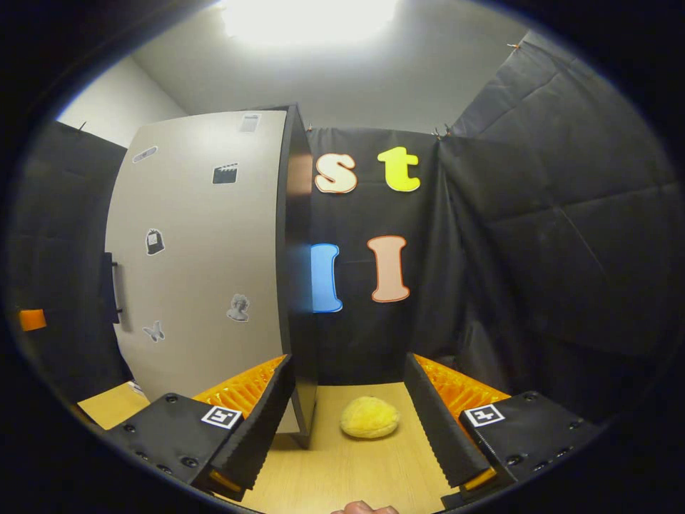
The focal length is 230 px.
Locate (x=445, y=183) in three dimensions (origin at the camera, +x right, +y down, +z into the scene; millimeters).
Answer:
(514, -425, 1004)

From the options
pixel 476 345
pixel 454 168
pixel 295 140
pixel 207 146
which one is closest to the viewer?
pixel 207 146

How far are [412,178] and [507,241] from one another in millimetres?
602

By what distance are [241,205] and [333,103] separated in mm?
1246

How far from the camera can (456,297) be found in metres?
0.90

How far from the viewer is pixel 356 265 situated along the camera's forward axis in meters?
0.94

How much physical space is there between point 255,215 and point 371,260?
26.23 inches

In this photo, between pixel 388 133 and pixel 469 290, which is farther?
pixel 388 133

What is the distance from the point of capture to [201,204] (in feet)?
1.06

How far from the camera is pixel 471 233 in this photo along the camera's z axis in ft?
2.69

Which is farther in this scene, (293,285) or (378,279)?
(378,279)

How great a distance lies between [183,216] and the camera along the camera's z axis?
0.32 m

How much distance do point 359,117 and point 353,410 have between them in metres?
1.50

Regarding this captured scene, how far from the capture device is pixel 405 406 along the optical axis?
0.56m

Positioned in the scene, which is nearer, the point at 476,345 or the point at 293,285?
the point at 293,285

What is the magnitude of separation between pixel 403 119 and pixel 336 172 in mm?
634

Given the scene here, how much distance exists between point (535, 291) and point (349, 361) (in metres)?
0.79

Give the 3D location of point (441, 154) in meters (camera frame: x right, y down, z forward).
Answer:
(0.527, -0.632, 1.031)

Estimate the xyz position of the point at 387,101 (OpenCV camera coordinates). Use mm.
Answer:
(271, -1101, 1087)

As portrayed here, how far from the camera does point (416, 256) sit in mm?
980

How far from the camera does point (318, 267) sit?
0.89 m

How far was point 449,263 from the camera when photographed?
0.93m

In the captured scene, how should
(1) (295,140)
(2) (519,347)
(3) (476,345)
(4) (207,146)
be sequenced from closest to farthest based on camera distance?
(4) (207,146) → (1) (295,140) → (2) (519,347) → (3) (476,345)
